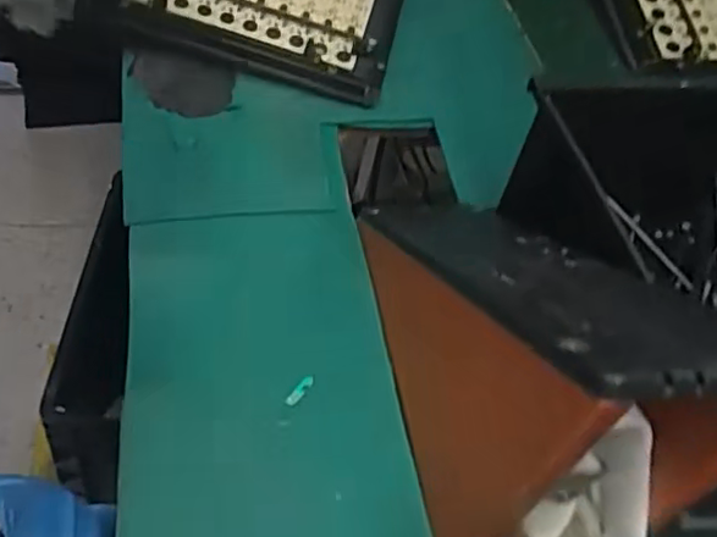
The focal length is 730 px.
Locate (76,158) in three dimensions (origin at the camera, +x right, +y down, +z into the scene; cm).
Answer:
(-58.9, -22.7, 143.5)

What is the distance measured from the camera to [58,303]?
126.1 centimetres

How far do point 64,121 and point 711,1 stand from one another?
121.1 centimetres

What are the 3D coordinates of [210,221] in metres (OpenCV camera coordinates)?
(-0.098, -0.031, 0.468)

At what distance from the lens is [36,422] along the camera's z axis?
1.105 m

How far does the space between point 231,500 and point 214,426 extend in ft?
0.174

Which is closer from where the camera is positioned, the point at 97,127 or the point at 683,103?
the point at 683,103

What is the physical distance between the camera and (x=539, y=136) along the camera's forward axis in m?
0.455

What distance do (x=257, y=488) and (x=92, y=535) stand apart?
14.9 cm

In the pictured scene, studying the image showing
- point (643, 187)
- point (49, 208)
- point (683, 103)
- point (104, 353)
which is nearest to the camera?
point (683, 103)

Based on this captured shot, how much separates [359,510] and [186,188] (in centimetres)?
23.9

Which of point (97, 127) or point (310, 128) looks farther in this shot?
point (97, 127)

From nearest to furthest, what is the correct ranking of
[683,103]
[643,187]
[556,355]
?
[556,355] < [683,103] < [643,187]

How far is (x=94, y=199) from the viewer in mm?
1372

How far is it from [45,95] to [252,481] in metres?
1.178

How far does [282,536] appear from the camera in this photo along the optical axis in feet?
1.643

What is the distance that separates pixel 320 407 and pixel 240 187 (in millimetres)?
155

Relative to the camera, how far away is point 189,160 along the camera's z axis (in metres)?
0.498

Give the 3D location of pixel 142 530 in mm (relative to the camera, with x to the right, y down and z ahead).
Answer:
(-149, 177, 496)

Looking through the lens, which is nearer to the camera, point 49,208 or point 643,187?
point 643,187

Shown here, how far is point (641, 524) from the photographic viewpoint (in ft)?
1.063

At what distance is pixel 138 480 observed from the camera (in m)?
0.494

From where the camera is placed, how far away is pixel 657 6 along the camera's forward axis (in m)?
0.711
